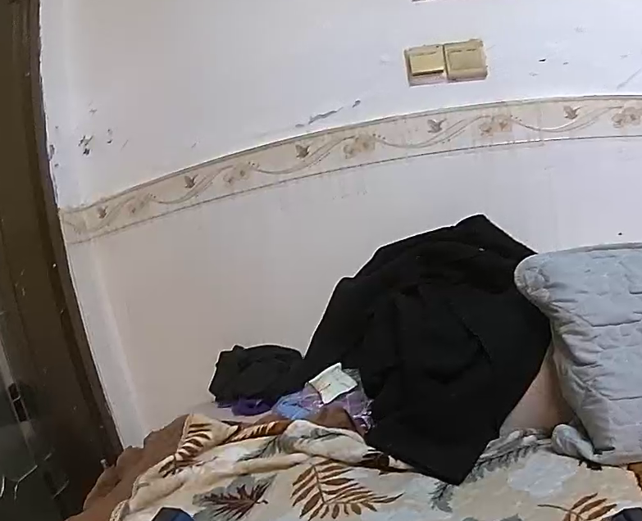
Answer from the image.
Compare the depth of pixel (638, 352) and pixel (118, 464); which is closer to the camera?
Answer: pixel (638, 352)
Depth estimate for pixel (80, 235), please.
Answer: ~1.3 metres
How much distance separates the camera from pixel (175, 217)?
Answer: ~1.3 metres
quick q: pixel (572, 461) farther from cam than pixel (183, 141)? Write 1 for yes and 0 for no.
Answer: 0
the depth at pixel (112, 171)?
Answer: ~1.3 metres
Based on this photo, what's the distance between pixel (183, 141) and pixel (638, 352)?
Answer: ~1.1 metres
